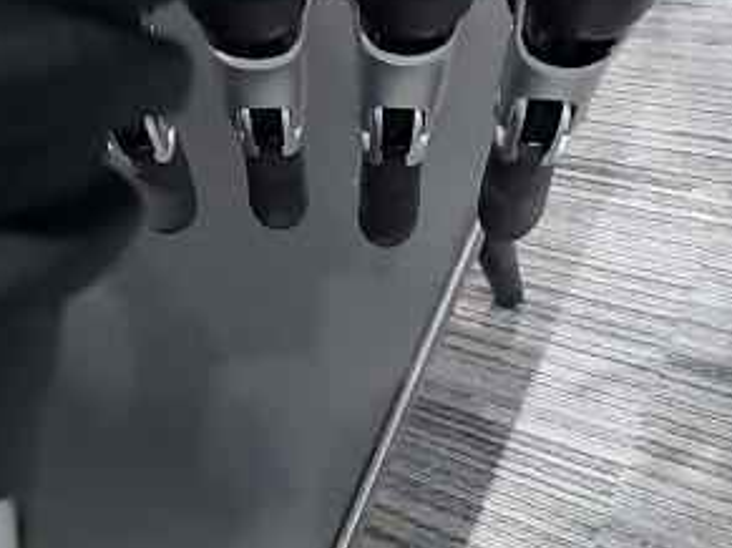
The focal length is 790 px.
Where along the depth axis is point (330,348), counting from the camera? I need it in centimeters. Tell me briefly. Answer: From the viewpoint of this photo, point (330,348) is 34.5 centimeters away.
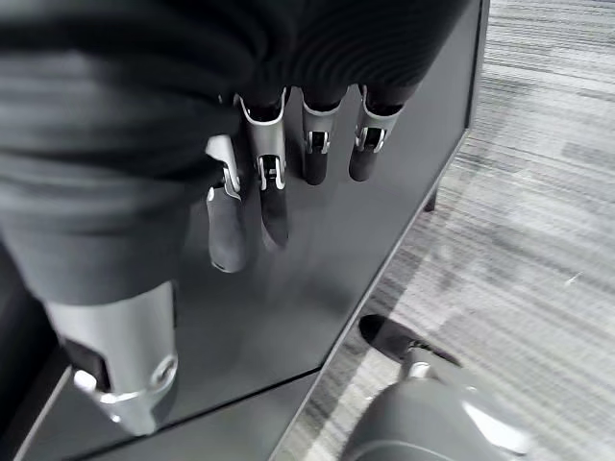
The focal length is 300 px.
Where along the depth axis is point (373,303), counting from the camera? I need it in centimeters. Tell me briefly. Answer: From the viewpoint of this photo, point (373,303) is 64.9 centimeters away.
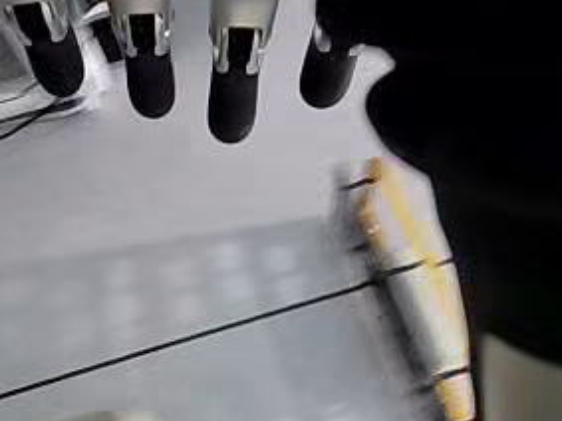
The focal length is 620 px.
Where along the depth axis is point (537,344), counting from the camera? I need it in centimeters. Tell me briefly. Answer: From the viewpoint of this photo, point (537,344) is 8.1 centimeters away.
